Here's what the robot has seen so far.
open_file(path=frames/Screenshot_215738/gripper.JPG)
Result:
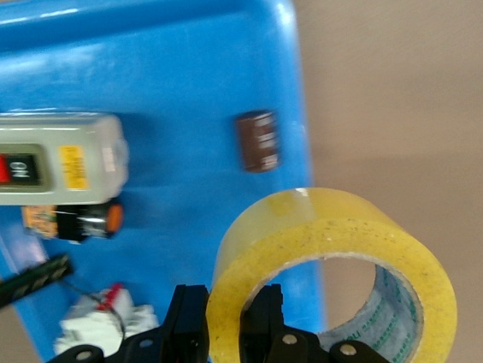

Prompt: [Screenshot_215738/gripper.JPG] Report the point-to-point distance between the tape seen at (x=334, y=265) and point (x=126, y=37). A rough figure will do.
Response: 10 inches.

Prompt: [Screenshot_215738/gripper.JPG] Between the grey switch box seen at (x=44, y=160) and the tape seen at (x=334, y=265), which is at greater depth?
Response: The tape.

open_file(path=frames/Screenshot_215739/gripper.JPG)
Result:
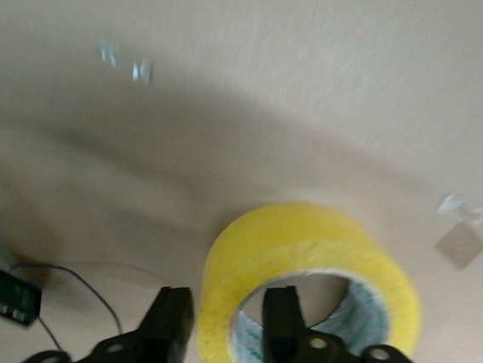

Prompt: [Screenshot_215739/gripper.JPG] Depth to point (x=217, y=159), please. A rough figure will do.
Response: 7 inches.

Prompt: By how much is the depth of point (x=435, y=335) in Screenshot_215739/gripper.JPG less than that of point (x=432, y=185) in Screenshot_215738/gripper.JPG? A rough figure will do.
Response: 2 inches.

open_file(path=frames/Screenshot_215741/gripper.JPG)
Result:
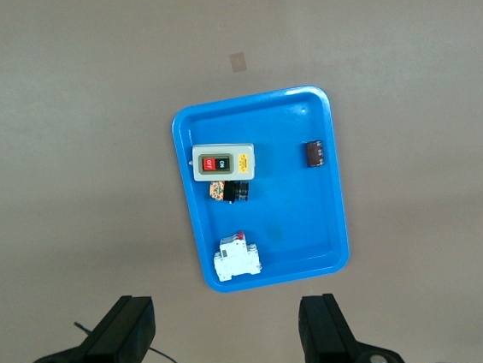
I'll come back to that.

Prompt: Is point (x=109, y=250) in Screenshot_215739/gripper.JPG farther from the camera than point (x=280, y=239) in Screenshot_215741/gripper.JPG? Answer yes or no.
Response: No.

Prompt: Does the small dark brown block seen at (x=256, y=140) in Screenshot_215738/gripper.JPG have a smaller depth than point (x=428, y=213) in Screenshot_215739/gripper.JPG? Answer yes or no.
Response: No.

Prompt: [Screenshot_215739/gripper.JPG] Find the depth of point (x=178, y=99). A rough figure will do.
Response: 7 inches.

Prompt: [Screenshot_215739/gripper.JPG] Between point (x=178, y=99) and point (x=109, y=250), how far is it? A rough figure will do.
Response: 4 inches.

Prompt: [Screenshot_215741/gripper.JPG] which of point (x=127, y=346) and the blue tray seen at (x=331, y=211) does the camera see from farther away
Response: The blue tray seen at (x=331, y=211).

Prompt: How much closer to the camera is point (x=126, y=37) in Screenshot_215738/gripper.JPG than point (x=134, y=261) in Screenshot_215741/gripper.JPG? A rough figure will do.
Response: 15 inches.

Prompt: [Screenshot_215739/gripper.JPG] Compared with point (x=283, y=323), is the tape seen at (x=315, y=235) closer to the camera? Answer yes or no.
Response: No.

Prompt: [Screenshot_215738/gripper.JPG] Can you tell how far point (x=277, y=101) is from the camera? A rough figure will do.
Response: 9 inches.

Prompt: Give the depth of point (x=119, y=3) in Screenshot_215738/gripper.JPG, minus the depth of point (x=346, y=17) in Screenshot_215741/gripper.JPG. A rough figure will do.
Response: -13 inches.

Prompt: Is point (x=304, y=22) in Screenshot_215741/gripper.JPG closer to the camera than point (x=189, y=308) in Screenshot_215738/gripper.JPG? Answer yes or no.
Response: No.

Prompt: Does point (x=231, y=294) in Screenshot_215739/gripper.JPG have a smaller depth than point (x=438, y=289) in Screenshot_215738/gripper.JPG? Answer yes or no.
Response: No.

